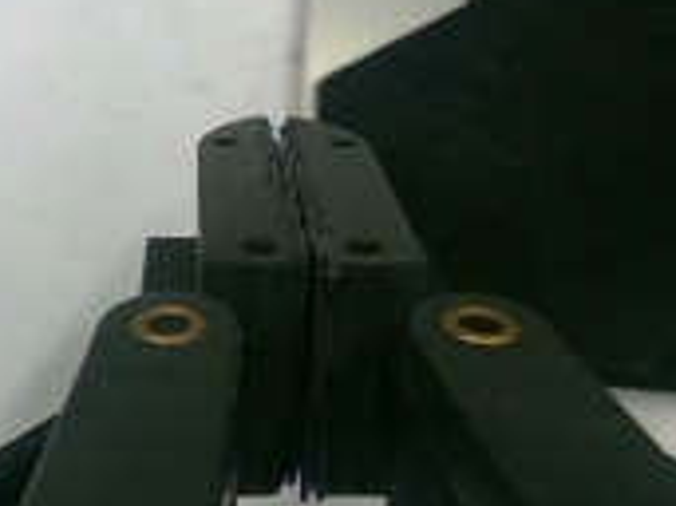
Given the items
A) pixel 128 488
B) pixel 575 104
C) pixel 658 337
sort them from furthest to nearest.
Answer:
pixel 575 104 → pixel 658 337 → pixel 128 488

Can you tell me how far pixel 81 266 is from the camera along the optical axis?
0.435 feet

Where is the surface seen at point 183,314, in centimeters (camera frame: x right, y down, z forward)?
(-1.4, 0.5, 7.6)

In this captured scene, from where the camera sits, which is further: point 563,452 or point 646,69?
point 646,69

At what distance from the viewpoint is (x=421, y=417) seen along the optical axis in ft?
0.246

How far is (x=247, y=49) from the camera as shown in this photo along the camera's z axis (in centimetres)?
15.8

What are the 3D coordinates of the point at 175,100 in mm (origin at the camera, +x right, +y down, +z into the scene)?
(-29, -27, 150)

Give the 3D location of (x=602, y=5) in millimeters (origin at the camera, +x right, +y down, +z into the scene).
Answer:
(48, -46, 165)

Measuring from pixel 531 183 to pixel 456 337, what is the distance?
0.066 m

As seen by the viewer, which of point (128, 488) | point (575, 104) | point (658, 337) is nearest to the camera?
point (128, 488)

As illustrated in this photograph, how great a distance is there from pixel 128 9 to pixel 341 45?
0.041m

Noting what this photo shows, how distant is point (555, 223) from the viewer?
13.3 centimetres

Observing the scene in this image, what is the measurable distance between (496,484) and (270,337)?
27mm

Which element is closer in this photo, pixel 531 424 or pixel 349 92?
pixel 531 424

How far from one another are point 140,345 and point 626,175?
0.099 meters

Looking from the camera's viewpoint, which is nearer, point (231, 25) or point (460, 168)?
point (460, 168)

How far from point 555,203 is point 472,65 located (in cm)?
3.4

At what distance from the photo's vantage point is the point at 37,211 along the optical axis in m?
0.136

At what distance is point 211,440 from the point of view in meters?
0.062

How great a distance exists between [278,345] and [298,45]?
3.58 inches

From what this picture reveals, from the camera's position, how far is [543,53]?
158 millimetres

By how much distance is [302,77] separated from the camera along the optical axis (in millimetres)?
156

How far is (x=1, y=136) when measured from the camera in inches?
5.59
